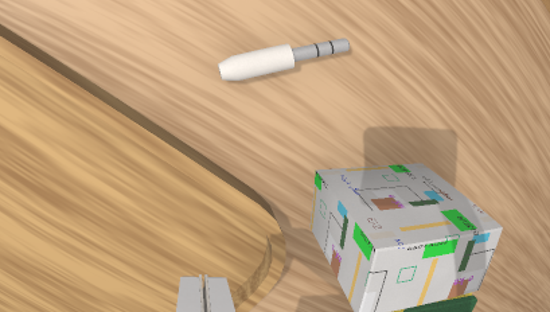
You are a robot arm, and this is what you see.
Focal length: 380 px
Is pixel (190, 182) farther from the camera than the box located at (400, 236)? True or false? Answer: True.
I'd like to know the distance between pixel (190, 182) and the tray located at (18, 186). I need it in centimeters. Answer: 9.4 cm.
Find the depth of the plug located at (276, 59). I need it in centimeters. Answer: 16.7 cm.
Let me know the depth of the tray located at (18, 186). I need it in centimeters. Answer: 16.5 cm.
So how far away from us is pixel (328, 182) in this picture? I need it in centimeters. Answer: 19.0 cm.
Please determine whether pixel (93, 253) is closer to the camera than pixel (468, 240). True or false? Answer: False.
For this image, determine the depth of pixel (357, 152). I need it in centimeters. Answer: 20.7 cm.
How far off is pixel (414, 81) from whoever took this picture? I need it in centimeters. Answer: 20.0 cm.
